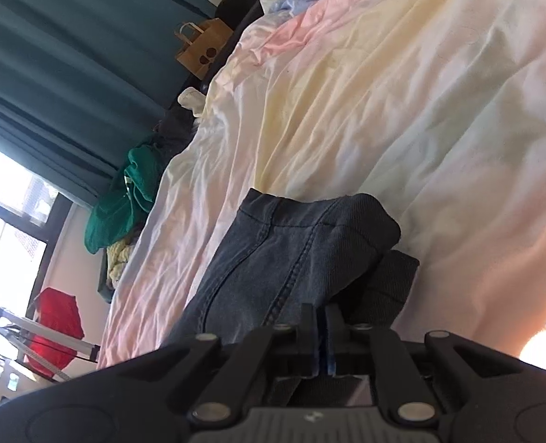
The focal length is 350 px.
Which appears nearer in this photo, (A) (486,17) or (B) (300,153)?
(A) (486,17)

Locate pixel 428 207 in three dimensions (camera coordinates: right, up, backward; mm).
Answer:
(96, 9, -201)

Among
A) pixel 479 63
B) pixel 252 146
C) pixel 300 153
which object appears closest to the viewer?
pixel 479 63

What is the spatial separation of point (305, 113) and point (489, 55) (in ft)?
0.79

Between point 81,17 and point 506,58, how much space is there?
1.99m

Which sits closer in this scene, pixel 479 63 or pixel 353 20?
pixel 479 63

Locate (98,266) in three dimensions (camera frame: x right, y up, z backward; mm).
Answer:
(-944, -230, -1708)

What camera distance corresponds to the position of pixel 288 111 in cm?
44.9

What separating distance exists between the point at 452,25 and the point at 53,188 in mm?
1956

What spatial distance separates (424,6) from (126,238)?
1.47m

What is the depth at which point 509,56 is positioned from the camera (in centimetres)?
18.8

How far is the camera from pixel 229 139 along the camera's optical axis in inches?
21.84

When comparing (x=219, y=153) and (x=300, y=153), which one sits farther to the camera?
(x=219, y=153)

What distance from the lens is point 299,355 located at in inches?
3.67

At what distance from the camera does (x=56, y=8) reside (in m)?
1.35

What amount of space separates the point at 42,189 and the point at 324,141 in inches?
72.55

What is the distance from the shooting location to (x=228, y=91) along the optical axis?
0.70 meters

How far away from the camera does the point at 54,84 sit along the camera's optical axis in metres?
1.42

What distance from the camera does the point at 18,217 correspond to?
1570mm

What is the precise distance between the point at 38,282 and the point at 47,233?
282 millimetres

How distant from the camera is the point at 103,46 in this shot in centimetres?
152.8

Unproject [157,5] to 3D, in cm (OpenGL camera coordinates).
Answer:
(-68.8, 120.5, -162.6)

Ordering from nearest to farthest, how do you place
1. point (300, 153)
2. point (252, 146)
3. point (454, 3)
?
point (454, 3), point (300, 153), point (252, 146)
